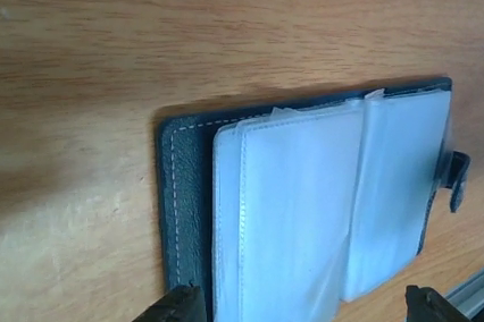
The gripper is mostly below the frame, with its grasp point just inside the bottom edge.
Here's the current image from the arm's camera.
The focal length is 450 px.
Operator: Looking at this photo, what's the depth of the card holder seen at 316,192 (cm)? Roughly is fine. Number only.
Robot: 16
